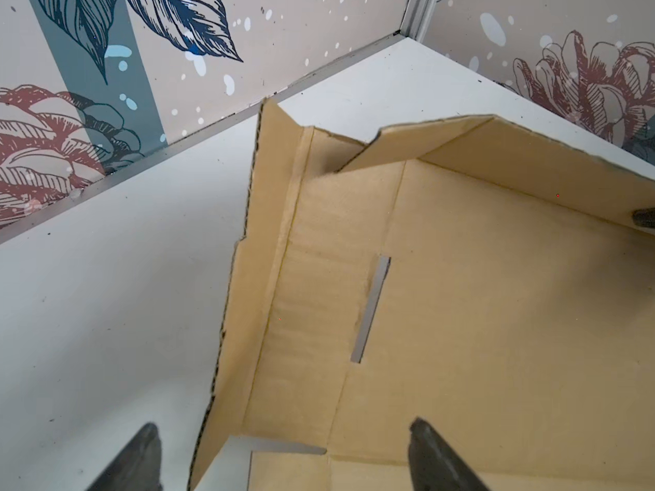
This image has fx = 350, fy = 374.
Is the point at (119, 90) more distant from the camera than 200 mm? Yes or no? Yes.
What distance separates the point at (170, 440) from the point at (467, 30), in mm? 784 mm.
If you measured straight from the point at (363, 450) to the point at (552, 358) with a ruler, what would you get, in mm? 131 mm.
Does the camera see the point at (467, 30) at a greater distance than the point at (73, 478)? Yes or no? Yes.
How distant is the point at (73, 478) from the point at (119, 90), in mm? 349 mm.
